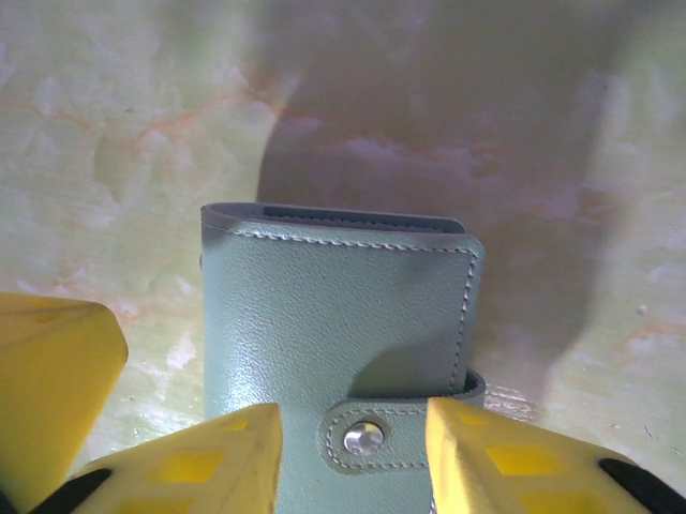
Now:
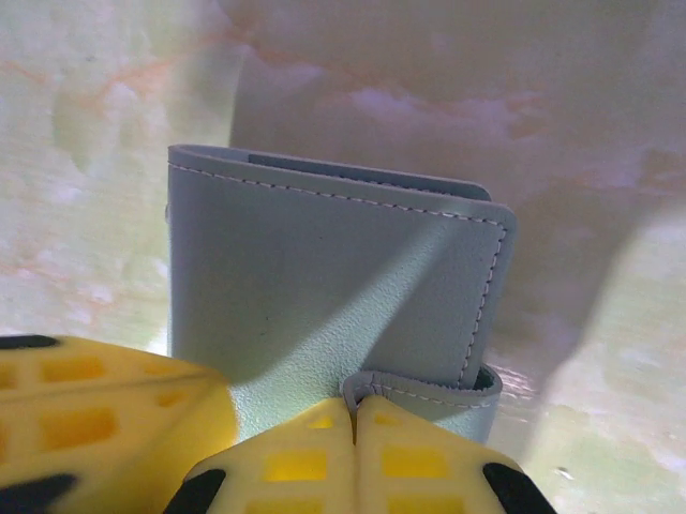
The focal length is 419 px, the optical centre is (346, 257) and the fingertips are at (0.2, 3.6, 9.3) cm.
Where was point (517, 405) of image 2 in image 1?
[496, 402]
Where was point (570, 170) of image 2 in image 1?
[523, 204]
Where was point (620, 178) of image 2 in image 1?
[562, 210]
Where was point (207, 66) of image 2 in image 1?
[227, 118]
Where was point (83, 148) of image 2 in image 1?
[119, 183]
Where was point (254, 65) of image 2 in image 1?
[266, 118]
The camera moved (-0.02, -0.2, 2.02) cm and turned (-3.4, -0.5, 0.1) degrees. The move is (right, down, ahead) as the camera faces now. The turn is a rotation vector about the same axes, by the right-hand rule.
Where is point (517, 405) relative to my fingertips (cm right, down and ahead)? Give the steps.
Match in image 1: (496, 402)
Lens distortion: small
Without the rotation = (496, 402) rotated by (3.4, 0.5, -0.1) degrees = (498, 375)
Parallax in y = 375 - 405 = -30 px
Pixels from centre = 375 - 257 = 118 px
Depth = (focal length * move down - pixels from centre * move ahead) / parallax = (419 * (-0.2) - 118 * 2.02) / (-30) = (-83.8 - 238.36) / (-30) = -322.16 / (-30) = 10.7 cm
Right of the camera = (x - centre x) * depth / focal length = (517 - 346) * 10.7 / 419 = 4.4 cm
Down from the camera = (y - centre y) * depth / focal length = (405 - 257) * 10.7 / 419 = 3.8 cm
Offset = (right, down, depth) - fingertips = (4.4, 3.8, 10.7) - (0.2, 3.6, 9.3) = (4.2, 0.2, 1.4) cm
Would the fingertips close on that exact spot? maybe
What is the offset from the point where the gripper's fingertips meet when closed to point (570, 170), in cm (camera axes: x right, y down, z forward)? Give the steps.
Match in image 1: (523, 204)
Lens distortion: small
Without the rotation = (523, 204) rotated by (3.4, 0.5, -0.1) degrees = (529, 178)
Parallax in x = 529 - 570 = -41 px
Pixels from centre = 529 - 346 = 183 px
Depth = (focal length * move right - pixels from centre * move ahead) / parallax = (419 * (-0.02) - 183 * 2.02) / (-41) = (-8.38 - 369.66) / (-41) = -378.04 / (-41) = 9.2 cm
Right of the camera = (x - centre x) * depth / focal length = (570 - 346) * 9.2 / 419 = 4.9 cm
Down from the camera = (y - centre y) * depth / focal length = (170 - 257) * 9.2 / 419 = -1.9 cm
Offset = (right, down, depth) - fingertips = (4.9, -1.9, 9.2) - (0.2, 3.6, 9.3) = (4.7, -5.5, -0.1) cm
Would the fingertips close on that exact spot? no
